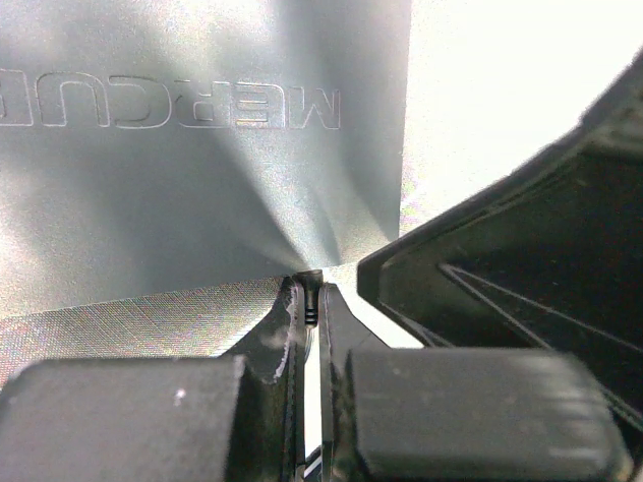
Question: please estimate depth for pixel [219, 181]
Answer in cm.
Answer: Around 10.6 centimetres.

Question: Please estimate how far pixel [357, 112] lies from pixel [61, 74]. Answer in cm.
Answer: Looks like 7.5 centimetres.

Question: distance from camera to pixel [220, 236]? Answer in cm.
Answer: About 10.9 centimetres.

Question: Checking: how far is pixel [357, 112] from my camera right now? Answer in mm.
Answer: 119 millimetres.

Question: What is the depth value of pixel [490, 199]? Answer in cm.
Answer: The camera is 7.4 centimetres from pixel [490, 199].

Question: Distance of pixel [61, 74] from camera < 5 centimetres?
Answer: nope

